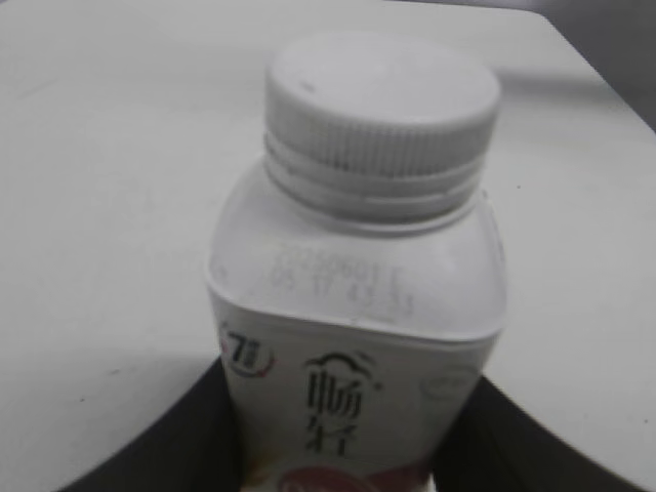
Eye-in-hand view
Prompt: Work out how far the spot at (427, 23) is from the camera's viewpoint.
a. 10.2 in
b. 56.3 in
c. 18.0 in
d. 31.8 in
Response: c. 18.0 in

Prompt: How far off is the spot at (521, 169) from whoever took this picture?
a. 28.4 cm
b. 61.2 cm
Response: a. 28.4 cm

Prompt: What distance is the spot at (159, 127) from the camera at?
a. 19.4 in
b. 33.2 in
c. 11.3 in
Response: c. 11.3 in

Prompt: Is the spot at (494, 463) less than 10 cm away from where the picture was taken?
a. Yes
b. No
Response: a. Yes

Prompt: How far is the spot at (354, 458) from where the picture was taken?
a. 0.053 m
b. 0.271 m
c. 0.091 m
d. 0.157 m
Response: c. 0.091 m

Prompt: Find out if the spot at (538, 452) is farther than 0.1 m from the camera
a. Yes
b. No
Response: b. No

